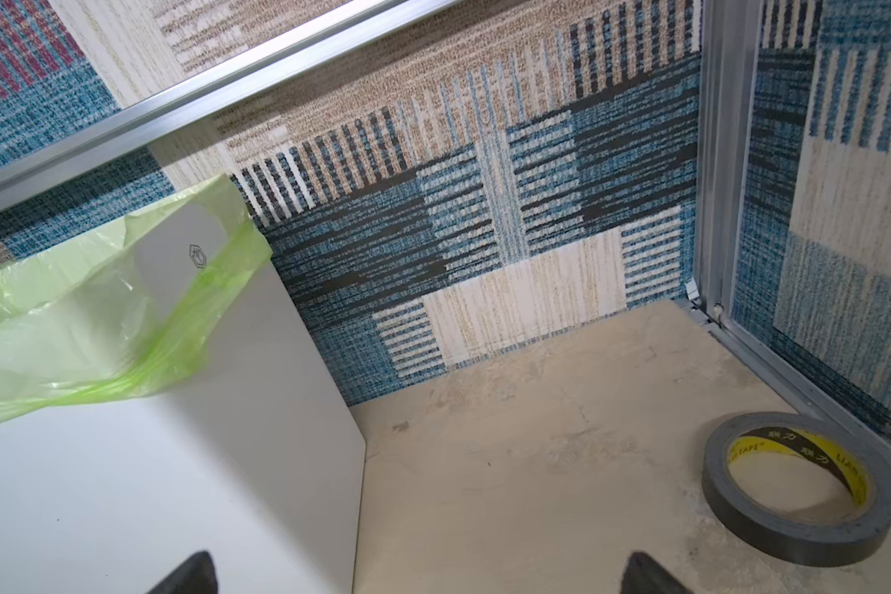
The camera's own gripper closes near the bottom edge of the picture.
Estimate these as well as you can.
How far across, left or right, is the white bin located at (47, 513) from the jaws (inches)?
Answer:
9.2 to the left
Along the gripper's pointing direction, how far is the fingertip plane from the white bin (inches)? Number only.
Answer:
5.1
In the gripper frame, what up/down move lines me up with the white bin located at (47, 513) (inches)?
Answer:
4.5 down
